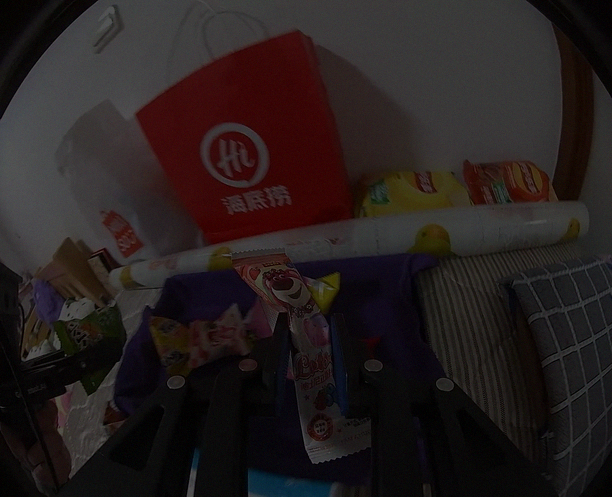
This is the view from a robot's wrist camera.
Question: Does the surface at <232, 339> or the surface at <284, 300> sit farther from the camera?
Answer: The farther one is the surface at <232, 339>.

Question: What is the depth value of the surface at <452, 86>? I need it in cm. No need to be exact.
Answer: About 23cm from the camera.

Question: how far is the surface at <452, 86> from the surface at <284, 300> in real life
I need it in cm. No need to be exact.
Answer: roughly 37cm

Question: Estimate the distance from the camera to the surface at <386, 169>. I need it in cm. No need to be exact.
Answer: Maybe 35cm.

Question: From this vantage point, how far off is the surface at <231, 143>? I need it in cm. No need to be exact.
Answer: Maybe 23cm.

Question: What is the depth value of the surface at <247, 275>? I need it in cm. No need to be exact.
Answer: Roughly 13cm from the viewpoint.

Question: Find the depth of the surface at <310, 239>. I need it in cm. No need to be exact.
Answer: It's about 25cm away.

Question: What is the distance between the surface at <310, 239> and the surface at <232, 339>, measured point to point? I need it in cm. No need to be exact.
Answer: Looks like 13cm.

